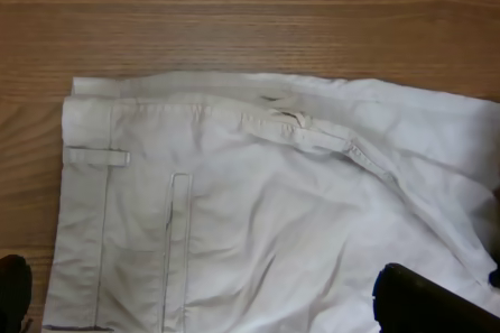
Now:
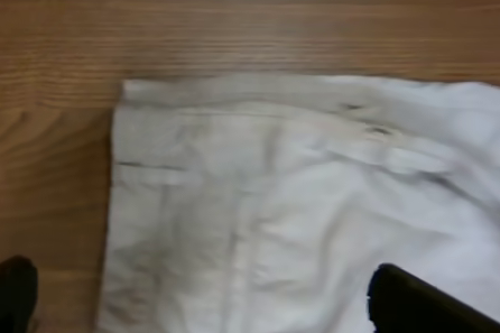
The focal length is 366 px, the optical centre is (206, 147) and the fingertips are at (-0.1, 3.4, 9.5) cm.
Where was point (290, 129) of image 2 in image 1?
[215, 115]
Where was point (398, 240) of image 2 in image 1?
[313, 212]
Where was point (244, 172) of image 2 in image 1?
[178, 153]
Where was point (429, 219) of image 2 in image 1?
[339, 192]
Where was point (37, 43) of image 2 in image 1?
out of view
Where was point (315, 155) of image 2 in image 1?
[239, 139]
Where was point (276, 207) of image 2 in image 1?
[207, 185]
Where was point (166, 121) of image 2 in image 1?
[108, 110]
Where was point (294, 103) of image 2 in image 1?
[219, 94]
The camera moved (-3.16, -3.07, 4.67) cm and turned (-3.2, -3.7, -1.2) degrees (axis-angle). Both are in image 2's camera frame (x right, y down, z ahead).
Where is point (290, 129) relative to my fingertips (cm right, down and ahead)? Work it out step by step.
Match in image 1: (215, 115)
Lens distortion: small
Without the rotation = (215, 115) rotated by (3.2, 3.7, 1.2) degrees = (240, 95)
Disparity in x = 240 - 290 = -50 px
Pixels from centre = 240 - 206 = 34 px
Depth = (focal length * move right - pixels from centre * move ahead) / disparity = (366 * (-3.16) - 34 * 4.67) / (-50) = (-1156.56 - 158.78) / (-50) = -1315.34 / (-50) = 26.3 cm
Right of the camera = (x - centre x) * depth / focal length = (290 - 206) * 26.3 / 366 = 6.0 cm
Down from the camera = (y - centre y) * depth / focal length = (129 - 147) * 26.3 / 366 = -1.3 cm
Offset = (right, down, depth) - fingertips = (6.0, -1.3, 26.3) - (-0.1, 3.4, 9.5) = (6.1, -4.7, 16.8) cm
If I closed now, would that point be between the fingertips? no
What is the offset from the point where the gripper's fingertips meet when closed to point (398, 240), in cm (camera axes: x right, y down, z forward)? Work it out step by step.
Match in image 1: (313, 212)
Lens distortion: small
Without the rotation = (313, 212) rotated by (3.2, 3.7, 1.2) degrees = (337, 195)
Disparity in x = 337 - 398 = -61 px
Pixels from centre = 337 - 206 = 131 px
Depth = (focal length * move right - pixels from centre * move ahead) / disparity = (366 * (-3.16) - 131 * 4.67) / (-61) = (-1156.56 - 611.77) / (-61) = -1768.33 / (-61) = 29.0 cm
Right of the camera ≈ 15.4 cm
Down from the camera ≈ 7.4 cm
Offset = (right, down, depth) - fingertips = (15.4, 7.4, 29.0) - (-0.1, 3.4, 9.5) = (15.5, 4.0, 19.5) cm
If I closed now, would that point be between the fingertips? no
